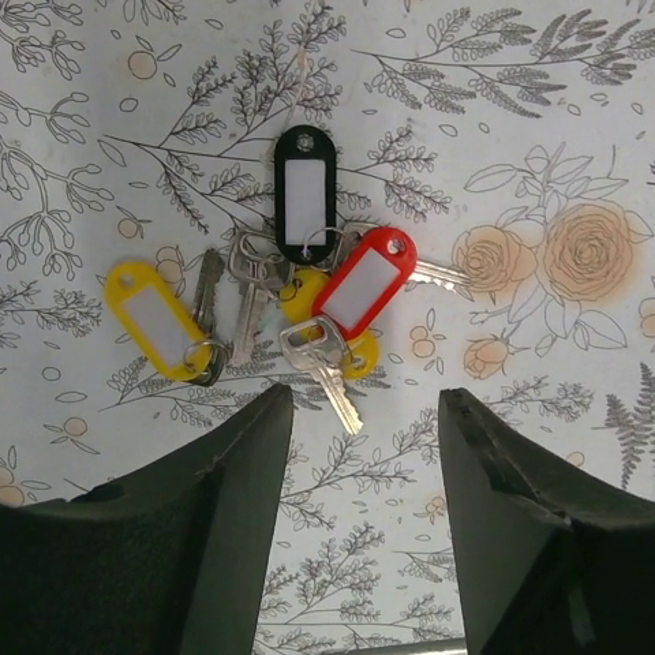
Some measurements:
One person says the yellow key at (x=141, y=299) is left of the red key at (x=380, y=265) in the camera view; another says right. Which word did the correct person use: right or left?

left

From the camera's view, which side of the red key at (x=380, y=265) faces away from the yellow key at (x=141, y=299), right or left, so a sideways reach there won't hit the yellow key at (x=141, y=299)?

right

